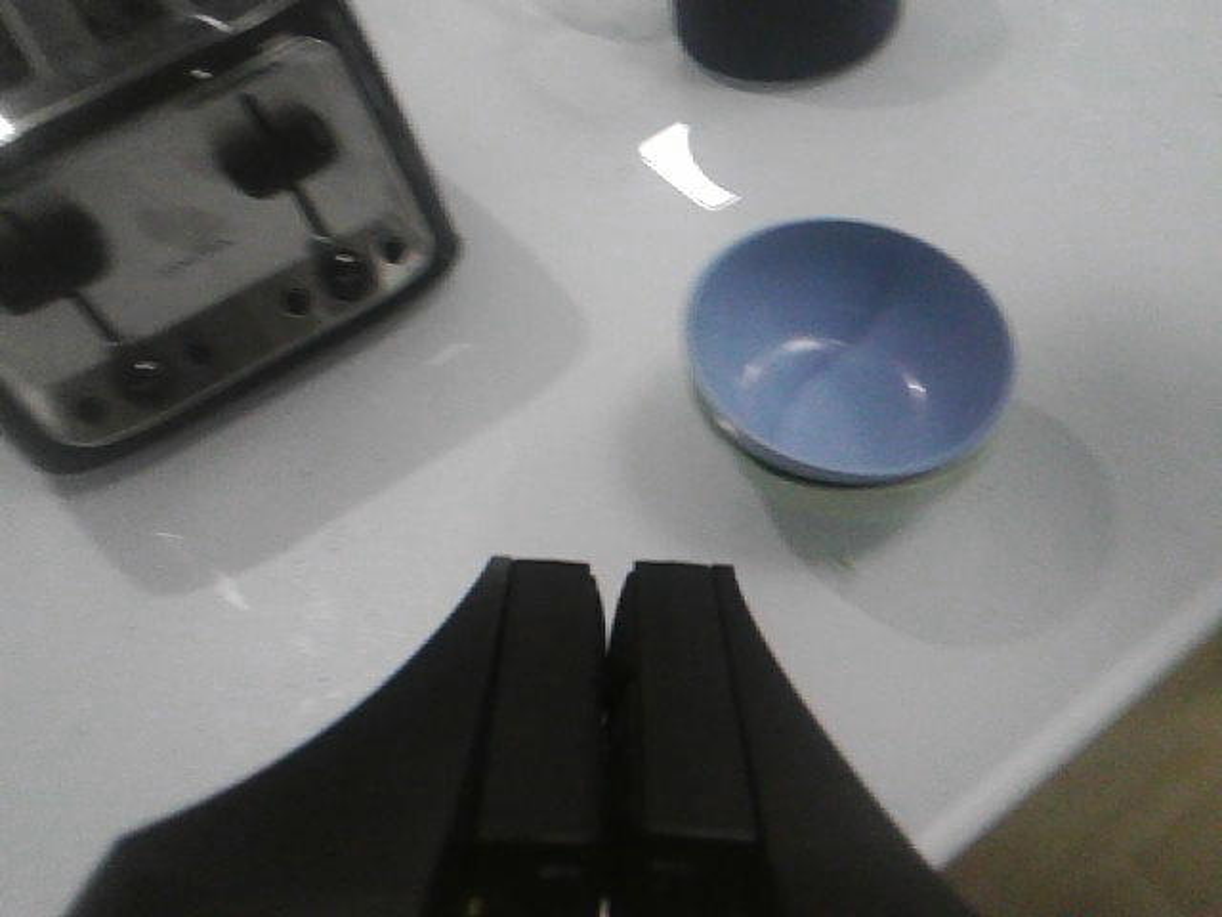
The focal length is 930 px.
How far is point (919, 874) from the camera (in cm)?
6.7
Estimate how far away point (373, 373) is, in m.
0.526
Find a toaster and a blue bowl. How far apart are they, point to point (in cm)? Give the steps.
Toaster: pixel (218, 195), depth ≈ 44.9 cm
Blue bowl: pixel (850, 354), depth ≈ 44.4 cm
Difference across the image ≈ 31.0 cm
Depth difference = 44.9 - 44.4 = 0.5 cm
Distance = sqrt(difference across the image^2 + depth difference^2) = sqrt(31.0^2 + 0.5^2) = 31.0 cm
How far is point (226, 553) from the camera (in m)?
0.464
